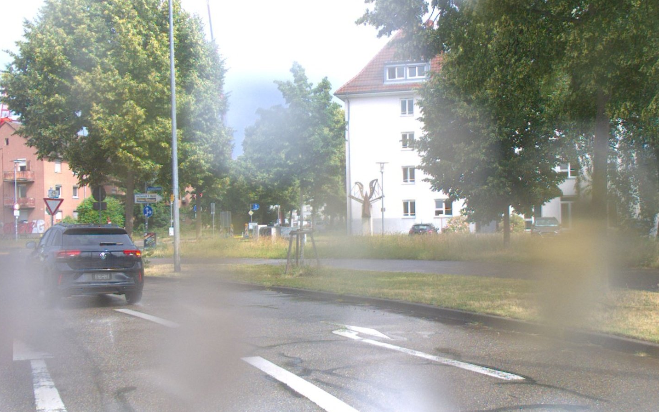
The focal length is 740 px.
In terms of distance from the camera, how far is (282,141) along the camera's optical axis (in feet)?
68.8

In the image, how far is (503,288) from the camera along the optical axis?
598 inches

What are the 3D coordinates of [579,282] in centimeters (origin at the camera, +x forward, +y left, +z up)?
(1277, -433, -126)

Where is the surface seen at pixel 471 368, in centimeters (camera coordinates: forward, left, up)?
(773, -149, -162)

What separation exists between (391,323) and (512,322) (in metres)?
1.86

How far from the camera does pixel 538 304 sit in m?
12.1

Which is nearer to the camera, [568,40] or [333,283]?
[568,40]

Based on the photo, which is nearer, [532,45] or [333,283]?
[532,45]

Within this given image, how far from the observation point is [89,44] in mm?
25258

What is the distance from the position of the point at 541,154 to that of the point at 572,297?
13.6 metres

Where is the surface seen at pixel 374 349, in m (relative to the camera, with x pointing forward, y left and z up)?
(9.16, -0.56, -1.69)

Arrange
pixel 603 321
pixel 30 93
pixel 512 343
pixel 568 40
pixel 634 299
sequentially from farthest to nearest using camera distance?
pixel 30 93 → pixel 634 299 → pixel 568 40 → pixel 603 321 → pixel 512 343

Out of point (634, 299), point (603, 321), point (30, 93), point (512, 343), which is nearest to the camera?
point (512, 343)

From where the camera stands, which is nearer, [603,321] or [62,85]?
[603,321]

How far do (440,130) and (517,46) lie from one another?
33.7 feet

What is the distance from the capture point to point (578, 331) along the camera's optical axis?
32.0ft

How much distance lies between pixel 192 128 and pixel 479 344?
792 inches

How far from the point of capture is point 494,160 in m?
25.7

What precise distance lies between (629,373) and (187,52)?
2276cm

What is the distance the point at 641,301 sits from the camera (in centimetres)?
1192

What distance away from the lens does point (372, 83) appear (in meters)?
63.3

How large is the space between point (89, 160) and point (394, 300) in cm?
2030

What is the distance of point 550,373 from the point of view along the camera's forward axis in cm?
748
